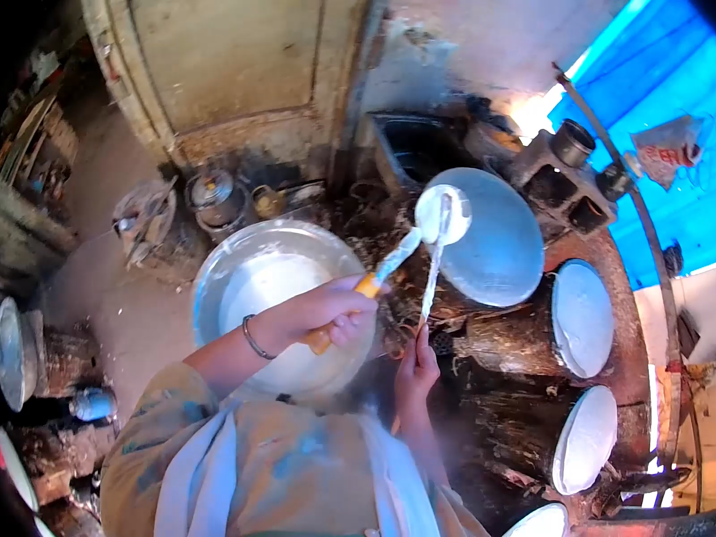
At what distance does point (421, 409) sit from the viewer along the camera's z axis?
0.388m

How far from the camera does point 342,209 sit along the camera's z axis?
1.366m

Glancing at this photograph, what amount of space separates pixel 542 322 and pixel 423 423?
1.610 ft

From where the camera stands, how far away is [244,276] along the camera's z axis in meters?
0.792

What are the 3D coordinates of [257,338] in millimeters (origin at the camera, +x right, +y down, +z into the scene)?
(-118, 80, 301)

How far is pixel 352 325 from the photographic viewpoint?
1.012ft

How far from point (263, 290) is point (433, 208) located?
0.581 metres

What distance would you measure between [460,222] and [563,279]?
463 millimetres

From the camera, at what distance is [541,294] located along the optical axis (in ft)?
2.144

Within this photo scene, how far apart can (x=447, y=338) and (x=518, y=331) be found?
369 millimetres

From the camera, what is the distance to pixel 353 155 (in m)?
1.255

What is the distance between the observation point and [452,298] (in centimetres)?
61.2

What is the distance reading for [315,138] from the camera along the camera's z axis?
109.6 cm

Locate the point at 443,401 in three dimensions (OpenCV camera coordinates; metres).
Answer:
(0.423, 0.663, 1.211)

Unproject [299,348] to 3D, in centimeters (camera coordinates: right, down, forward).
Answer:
(-17.8, 23.9, 79.5)

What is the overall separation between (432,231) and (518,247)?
1.073 ft

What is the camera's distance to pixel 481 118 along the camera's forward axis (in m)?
0.942

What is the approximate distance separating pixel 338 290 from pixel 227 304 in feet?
1.922
